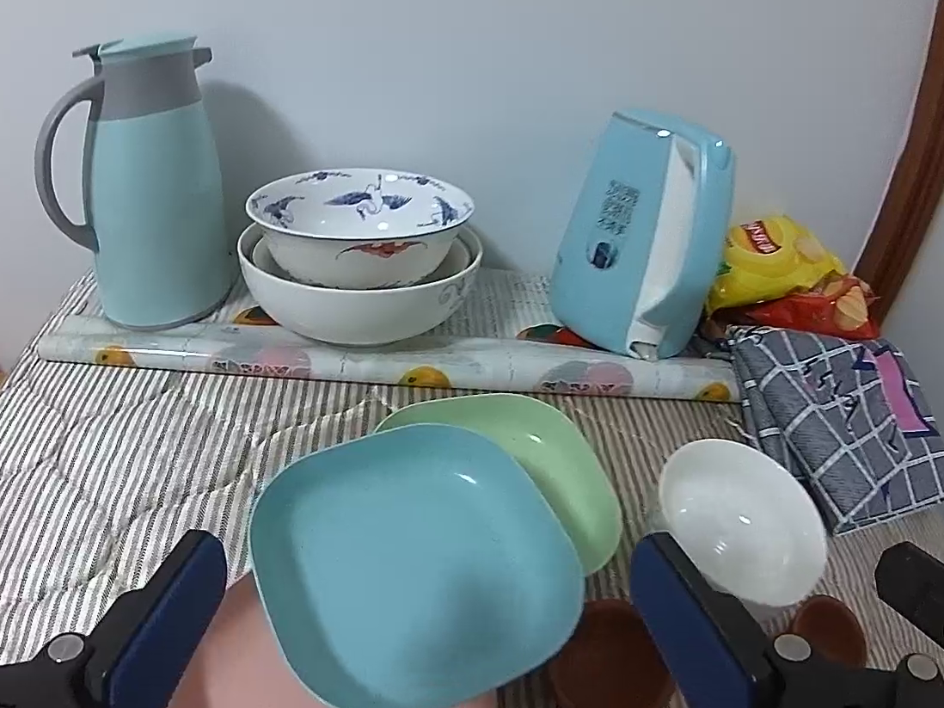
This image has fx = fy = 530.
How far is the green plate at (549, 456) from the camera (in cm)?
33.7
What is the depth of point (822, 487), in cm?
31.1
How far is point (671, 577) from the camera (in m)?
0.09
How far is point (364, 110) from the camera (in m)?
0.44
